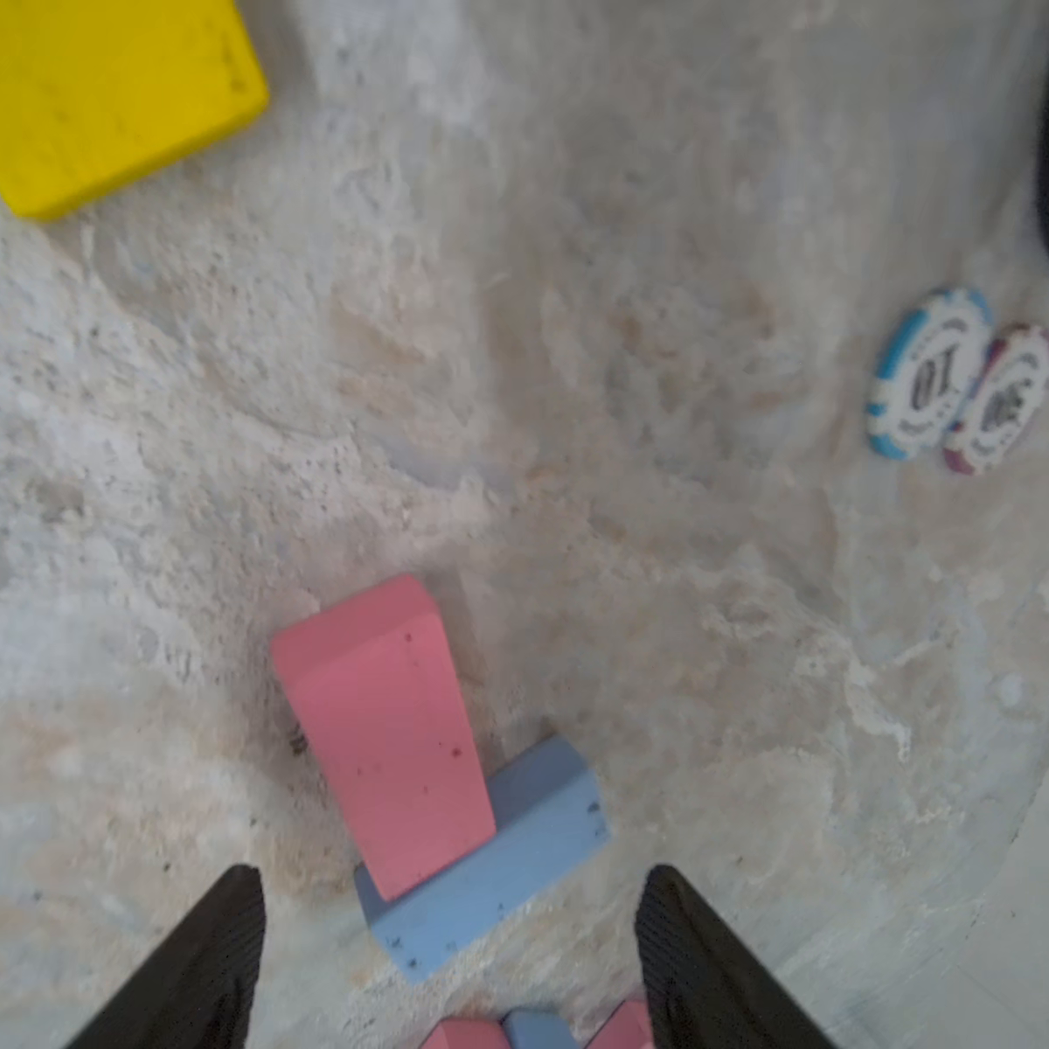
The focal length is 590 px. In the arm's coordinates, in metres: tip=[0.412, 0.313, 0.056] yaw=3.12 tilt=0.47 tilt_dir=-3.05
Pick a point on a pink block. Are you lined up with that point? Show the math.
Pink block: pixel (385, 725)
Going straight down, the gripper lands at: (398, 795)
Error right in the image ≈ -0.002 m
Error up in the image ≈ 0.017 m
Image right, in the arm's axes = (cos(yaw), sin(yaw)) = (cos(3.12), sin(3.12)) = (-1.000, 0.022)
Image up, in the arm's axes = (-sin(yaw), cos(yaw)) = (-0.022, -1.000)
Move = error right × image right + error up × image up = -0.002 × (-1.000, 0.022) + 0.017 × (-0.022, -1.000) = (0.002, -0.017) m
New position = tip + move = (0.412, 0.313) + (0.002, -0.017) = (0.414, 0.296) m
Length of the move = √(0.002² + (-0.017)²) = 0.017 m
Lined up (within 0.02 m)? 0.017 < 0.02, so yes
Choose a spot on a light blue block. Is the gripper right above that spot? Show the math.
Light blue block: pixel (502, 863)
Going straight down, the gripper lands at: (398, 795)
Error right in the image ≈ 0.025 m
Error up in the image ≈ -0.029 m
Image right, in the arm's axes = (cos(yaw), sin(yaw)) = (cos(3.12), sin(3.12)) = (-1.000, 0.022)
Image up, in the arm's axes = (-sin(yaw), cos(yaw)) = (-0.022, -1.000)
Move = error right × image right + error up × image up = 0.025 × (-1.000, 0.022) + (-0.029) × (-0.022, -1.000) = (-0.024, 0.030) m
New position = tip + move = (0.412, 0.313) + (-0.024, 0.030) = (0.388, 0.343) m
Length of the move = √((-0.024)² + 0.030²) = 0.038 m
Lined up (within 0.02 m)? 0.038 ≥ 0.02, so no
